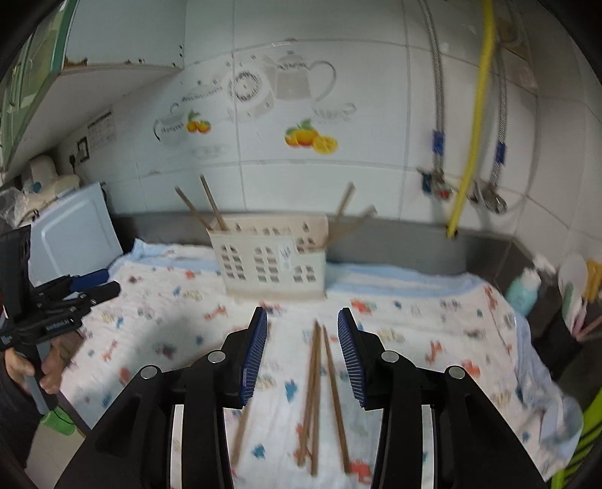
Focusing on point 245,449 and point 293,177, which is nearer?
point 245,449

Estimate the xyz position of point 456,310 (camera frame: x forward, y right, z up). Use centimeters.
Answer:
(36.7, 30.3, -10.7)

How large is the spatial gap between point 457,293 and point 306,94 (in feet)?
1.615

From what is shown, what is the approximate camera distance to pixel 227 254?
0.379m

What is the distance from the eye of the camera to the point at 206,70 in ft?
1.097

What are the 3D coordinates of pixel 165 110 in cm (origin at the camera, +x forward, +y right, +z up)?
(39.2, -31.3, 33.8)

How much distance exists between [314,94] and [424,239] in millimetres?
359

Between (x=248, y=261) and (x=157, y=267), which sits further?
(x=157, y=267)

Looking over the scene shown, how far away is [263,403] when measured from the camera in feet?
0.849

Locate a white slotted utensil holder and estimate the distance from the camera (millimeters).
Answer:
[271, 260], 372 millimeters

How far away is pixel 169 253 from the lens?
0.547 metres

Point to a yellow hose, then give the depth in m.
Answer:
[474,124], 0.267 m

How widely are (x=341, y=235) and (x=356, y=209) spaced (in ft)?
0.205

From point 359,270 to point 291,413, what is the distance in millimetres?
320

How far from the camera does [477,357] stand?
0.898 ft

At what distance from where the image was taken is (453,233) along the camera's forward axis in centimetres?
41.0

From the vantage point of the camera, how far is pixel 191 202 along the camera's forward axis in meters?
0.519

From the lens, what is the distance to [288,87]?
344mm

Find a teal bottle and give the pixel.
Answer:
[523,290]

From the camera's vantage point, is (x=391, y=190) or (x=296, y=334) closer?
(x=296, y=334)
